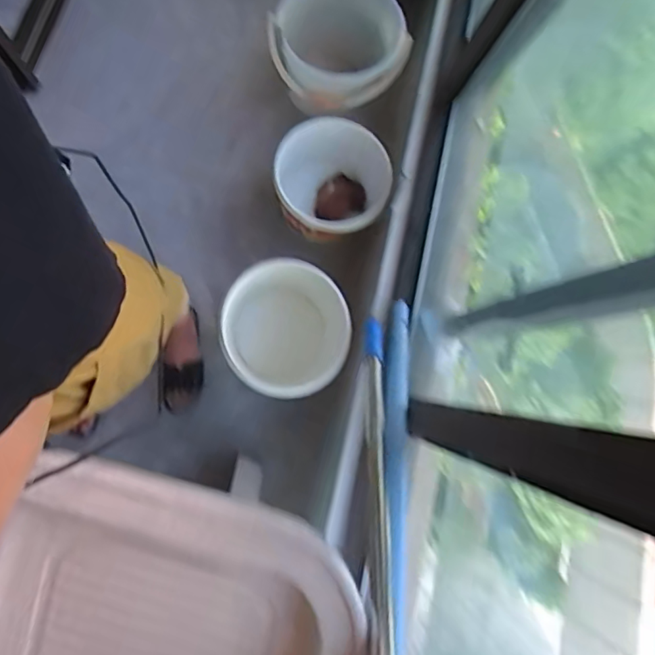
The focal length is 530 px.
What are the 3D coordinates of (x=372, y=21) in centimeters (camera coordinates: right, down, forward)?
(11.2, -73.6, 118.3)

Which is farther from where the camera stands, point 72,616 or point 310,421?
point 310,421

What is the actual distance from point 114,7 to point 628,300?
156.6 centimetres

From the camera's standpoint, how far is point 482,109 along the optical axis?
1228mm

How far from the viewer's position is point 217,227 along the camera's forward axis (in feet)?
4.504

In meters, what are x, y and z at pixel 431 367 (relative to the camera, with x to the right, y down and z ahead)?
(0.188, 0.062, 1.085)

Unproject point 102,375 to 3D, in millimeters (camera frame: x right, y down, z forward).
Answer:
(-212, 43, 492)

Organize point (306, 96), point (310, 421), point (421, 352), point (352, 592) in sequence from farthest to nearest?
point (310, 421), point (306, 96), point (421, 352), point (352, 592)

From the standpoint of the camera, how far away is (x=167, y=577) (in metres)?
0.567

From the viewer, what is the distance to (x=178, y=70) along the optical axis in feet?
4.709

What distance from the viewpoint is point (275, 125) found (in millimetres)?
1376

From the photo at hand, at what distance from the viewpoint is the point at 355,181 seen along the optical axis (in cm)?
135.1

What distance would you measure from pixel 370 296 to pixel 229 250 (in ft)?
1.464

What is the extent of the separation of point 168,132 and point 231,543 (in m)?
1.250

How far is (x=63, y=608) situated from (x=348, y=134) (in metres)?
0.998

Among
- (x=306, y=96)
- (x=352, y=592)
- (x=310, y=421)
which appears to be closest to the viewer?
(x=352, y=592)

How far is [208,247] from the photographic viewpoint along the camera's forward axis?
135.9 cm

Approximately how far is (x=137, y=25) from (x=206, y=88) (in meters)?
0.315

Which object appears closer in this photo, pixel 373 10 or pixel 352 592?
pixel 352 592

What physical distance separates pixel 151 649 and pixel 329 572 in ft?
0.655

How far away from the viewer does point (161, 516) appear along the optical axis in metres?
0.532

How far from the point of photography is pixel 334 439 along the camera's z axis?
3.609ft

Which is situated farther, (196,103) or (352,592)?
(196,103)
